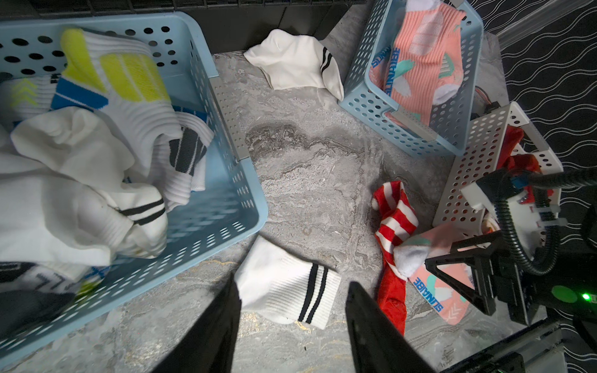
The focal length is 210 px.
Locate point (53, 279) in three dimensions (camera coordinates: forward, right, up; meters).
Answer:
(0.166, -0.191, -0.076)

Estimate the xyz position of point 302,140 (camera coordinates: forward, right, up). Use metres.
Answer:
(0.323, 0.012, 0.053)

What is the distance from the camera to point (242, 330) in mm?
259

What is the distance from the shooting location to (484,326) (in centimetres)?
41.9

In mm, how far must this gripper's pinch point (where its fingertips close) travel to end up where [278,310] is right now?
197

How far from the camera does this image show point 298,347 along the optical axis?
281mm

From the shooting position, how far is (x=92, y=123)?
0.168m

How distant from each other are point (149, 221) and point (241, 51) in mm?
244

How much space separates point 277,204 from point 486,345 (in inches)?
19.84

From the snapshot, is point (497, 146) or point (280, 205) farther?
point (497, 146)

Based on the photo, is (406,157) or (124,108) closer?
(124,108)

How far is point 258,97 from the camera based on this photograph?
306mm

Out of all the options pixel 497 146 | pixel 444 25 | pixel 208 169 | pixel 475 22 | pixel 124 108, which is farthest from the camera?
pixel 475 22

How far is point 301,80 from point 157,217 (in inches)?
10.38

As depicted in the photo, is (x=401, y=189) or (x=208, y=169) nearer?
(x=208, y=169)

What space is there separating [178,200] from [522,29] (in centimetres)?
94.7

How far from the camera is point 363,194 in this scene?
13.89 inches

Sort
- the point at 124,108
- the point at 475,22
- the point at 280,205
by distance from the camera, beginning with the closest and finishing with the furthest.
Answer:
the point at 124,108 < the point at 280,205 < the point at 475,22

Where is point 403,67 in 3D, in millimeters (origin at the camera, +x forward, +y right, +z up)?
(353, 186, 174)

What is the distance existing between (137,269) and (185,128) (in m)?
0.142

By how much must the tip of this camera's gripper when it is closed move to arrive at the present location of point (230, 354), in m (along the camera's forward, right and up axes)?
(-0.010, -0.026, -0.018)

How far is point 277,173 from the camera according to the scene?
0.302m

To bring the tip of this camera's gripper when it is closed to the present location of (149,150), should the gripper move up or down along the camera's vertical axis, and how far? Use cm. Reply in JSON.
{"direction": "up", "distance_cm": 7.2}

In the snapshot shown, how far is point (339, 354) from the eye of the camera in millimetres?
301

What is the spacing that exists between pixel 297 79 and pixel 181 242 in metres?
0.267

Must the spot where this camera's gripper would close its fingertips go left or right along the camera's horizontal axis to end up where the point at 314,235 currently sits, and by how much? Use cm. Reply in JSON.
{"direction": "right", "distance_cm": 3.0}

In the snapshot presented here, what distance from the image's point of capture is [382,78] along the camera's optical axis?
37.5 centimetres
